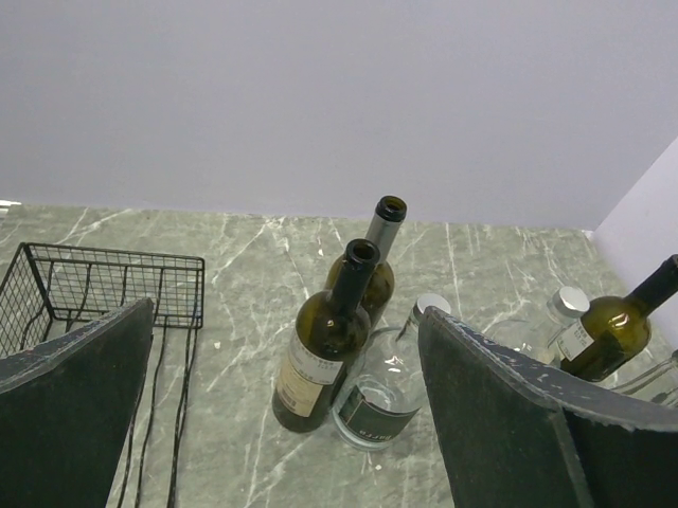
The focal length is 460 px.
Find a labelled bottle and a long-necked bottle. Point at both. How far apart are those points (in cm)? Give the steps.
Labelled bottle: at (606, 338), depth ~ 51.6 cm
Long-necked bottle: at (332, 330), depth ~ 42.8 cm
Gap across the image ~ 31.9 cm
Depth gap = 51.6 - 42.8 = 8.8 cm
Distance = sqrt(gap across the image**2 + depth gap**2) = sqrt(31.9**2 + 8.8**2) = 33.1 cm
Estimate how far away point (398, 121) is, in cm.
72.9
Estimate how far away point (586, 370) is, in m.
0.545
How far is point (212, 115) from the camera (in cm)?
67.9
